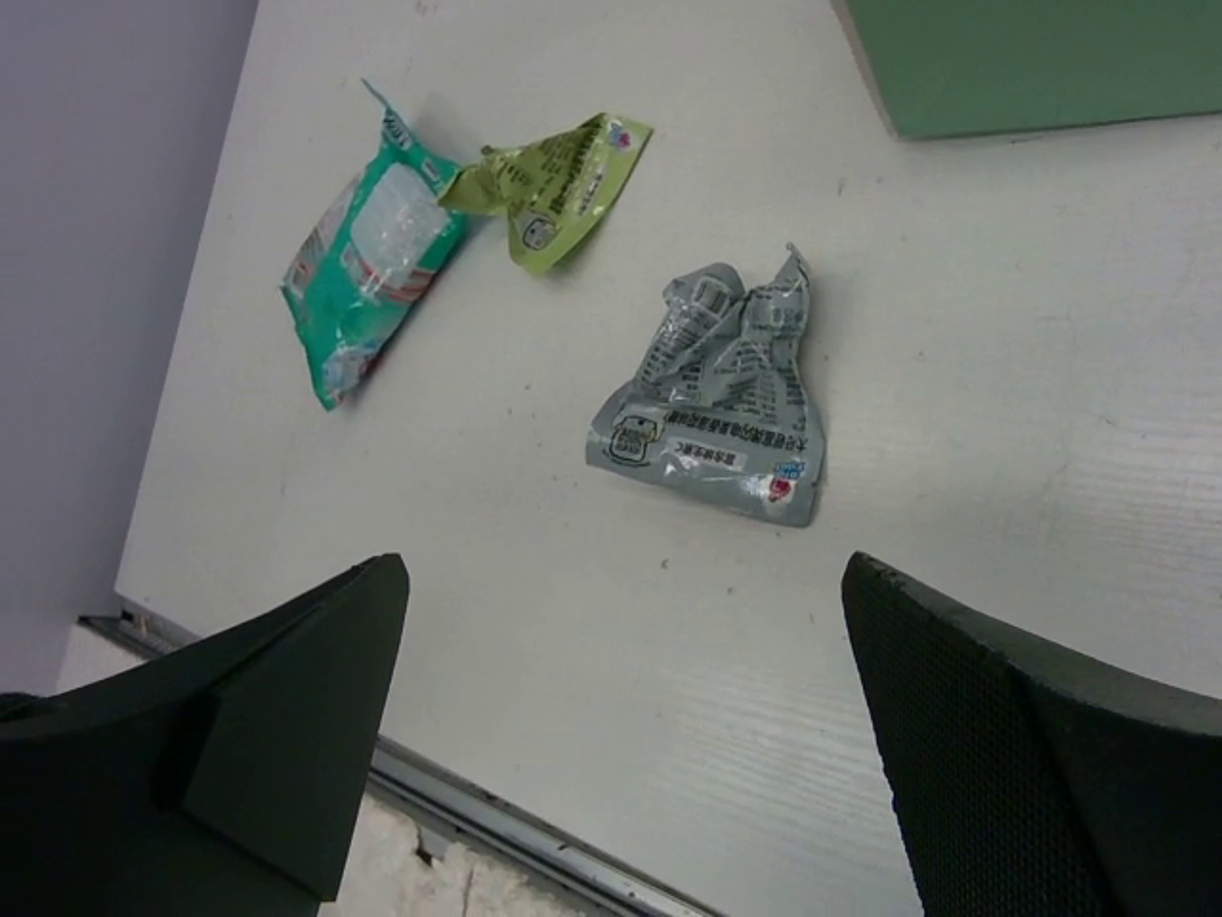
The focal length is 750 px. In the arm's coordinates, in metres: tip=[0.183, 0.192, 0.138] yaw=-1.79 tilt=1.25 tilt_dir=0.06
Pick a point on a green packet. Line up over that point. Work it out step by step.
Green packet: at (554, 186)
Going straight down, the gripper lands at: (871, 609)
Error right in the image ≈ -0.134 m
Error up in the image ≈ 0.212 m
Image right, in the arm's axes = (cos(yaw), sin(yaw)) = (cos(-1.79), sin(-1.79)) = (-0.217, -0.976)
Image up, in the arm's axes = (-sin(yaw), cos(yaw)) = (0.976, -0.217)
Move = error right * image right + error up * image up = -0.134 * (-0.217, -0.976) + 0.212 * (0.976, -0.217) = (0.236, 0.085) m
Target = tip + move = (0.183, 0.192) + (0.236, 0.085) = (0.419, 0.277) m
Length of the move = sqrt(0.236^2 + 0.085^2) = 0.251 m
Already lined up (within 0.02 m)? 0.251 >= 0.02, so no
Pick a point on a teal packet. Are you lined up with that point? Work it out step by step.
Teal packet: at (384, 239)
Going straight down, the gripper lands at: (871, 609)
Error right in the image ≈ -0.251 m
Error up in the image ≈ 0.220 m
Image right, in the arm's axes = (cos(yaw), sin(yaw)) = (cos(-1.79), sin(-1.79)) = (-0.217, -0.976)
Image up, in the arm's axes = (-sin(yaw), cos(yaw)) = (0.976, -0.217)
Move = error right * image right + error up * image up = -0.251 * (-0.217, -0.976) + 0.220 * (0.976, -0.217) = (0.269, 0.197) m
Target = tip + move = (0.183, 0.192) + (0.269, 0.197) = (0.452, 0.389) m
Length of the move = sqrt(0.269^2 + 0.197^2) = 0.333 m
Lined up (within 0.02 m)? 0.333 >= 0.02, so no
